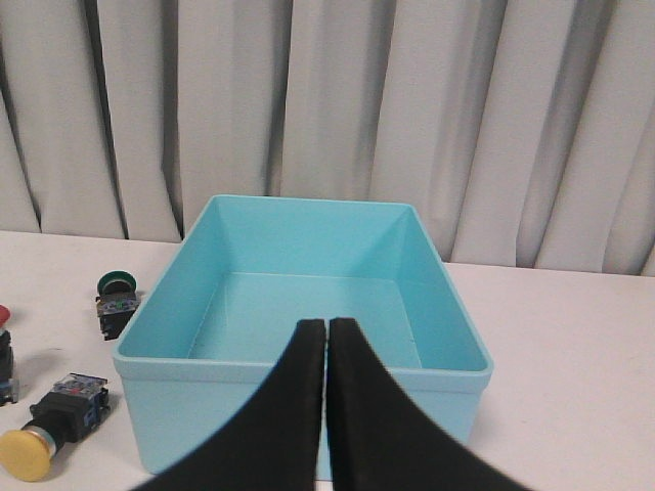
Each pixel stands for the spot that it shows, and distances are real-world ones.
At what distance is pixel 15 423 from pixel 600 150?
644 mm

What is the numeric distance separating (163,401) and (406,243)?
34.4cm

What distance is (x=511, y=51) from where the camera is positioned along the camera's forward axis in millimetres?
555

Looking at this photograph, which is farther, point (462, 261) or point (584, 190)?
point (462, 261)

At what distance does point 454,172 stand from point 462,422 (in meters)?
0.382

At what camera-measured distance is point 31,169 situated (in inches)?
25.71

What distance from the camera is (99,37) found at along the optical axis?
22.81 inches

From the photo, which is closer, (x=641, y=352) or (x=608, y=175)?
(x=641, y=352)

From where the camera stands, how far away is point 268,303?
558 millimetres

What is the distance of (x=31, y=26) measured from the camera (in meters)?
0.555

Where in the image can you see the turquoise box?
(254, 394)

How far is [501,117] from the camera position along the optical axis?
1.928ft

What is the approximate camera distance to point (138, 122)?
601 millimetres

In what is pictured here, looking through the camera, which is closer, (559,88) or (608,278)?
(559,88)

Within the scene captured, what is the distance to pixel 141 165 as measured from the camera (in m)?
0.627

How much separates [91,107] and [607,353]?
63.4 cm

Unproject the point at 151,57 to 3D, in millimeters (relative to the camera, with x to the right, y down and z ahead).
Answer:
(-194, -198, 571)

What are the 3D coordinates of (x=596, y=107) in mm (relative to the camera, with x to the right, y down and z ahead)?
(309, -143, 578)
